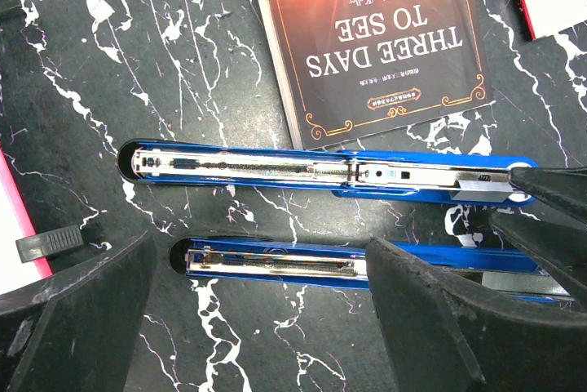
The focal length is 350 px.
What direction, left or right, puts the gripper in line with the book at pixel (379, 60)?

right

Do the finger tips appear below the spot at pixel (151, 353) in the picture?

no

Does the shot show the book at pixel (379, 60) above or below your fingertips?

above

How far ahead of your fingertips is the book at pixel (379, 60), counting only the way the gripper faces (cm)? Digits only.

13.6

